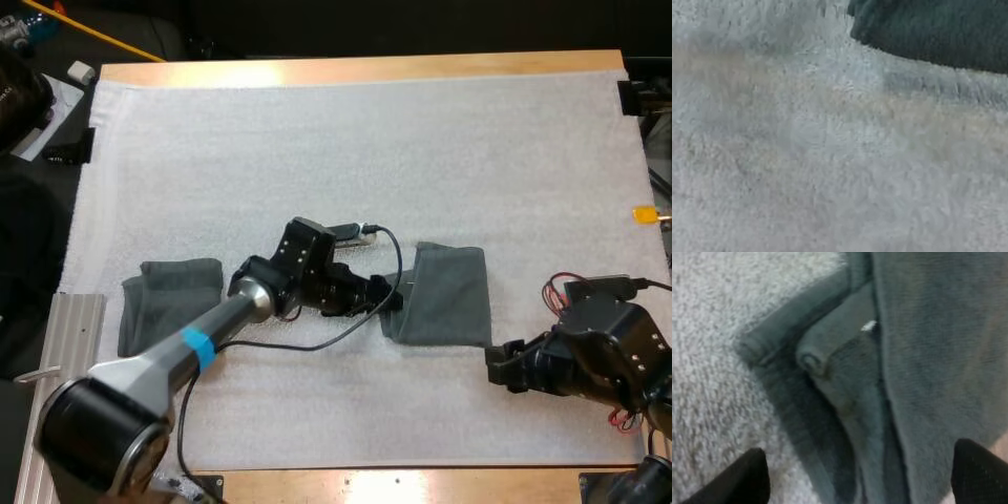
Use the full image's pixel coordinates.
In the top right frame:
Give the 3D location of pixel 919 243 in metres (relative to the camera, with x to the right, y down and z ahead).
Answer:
(0.037, 0.055, 0.341)

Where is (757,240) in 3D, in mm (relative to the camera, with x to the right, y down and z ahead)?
(-42, 59, 384)

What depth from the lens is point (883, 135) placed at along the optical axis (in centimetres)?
35.2

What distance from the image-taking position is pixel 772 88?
38.4 cm

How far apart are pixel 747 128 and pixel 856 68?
0.07 metres

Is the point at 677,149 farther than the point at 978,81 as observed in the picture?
Yes

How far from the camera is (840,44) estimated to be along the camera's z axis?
366 millimetres

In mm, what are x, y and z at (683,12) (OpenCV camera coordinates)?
(-87, -64, 416)

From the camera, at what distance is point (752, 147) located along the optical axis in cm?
38.8

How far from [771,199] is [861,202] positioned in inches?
2.04

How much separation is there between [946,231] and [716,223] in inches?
5.12

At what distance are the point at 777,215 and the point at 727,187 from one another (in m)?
0.04

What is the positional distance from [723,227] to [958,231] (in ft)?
0.43

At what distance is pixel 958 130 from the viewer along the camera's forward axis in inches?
13.13

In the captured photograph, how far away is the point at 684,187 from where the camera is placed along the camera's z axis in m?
0.41

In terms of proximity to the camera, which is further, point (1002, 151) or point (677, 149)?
point (677, 149)

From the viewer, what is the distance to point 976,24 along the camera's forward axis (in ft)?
1.08

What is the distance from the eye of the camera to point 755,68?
1.282ft

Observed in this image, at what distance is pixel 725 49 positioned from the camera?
0.40m
